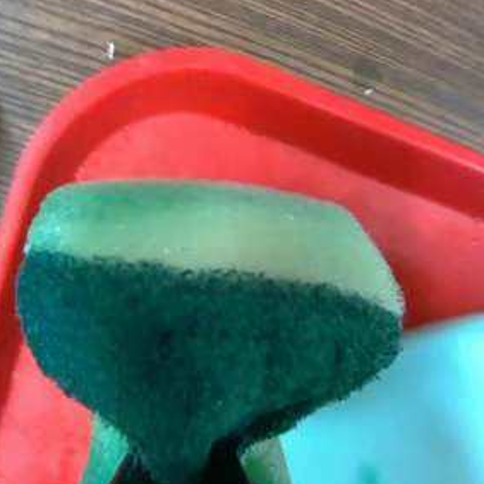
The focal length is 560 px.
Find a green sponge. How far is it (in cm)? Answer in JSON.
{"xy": [211, 309], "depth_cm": 7.5}
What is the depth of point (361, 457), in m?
0.17
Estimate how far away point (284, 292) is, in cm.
7.6
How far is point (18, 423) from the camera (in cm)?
16.1
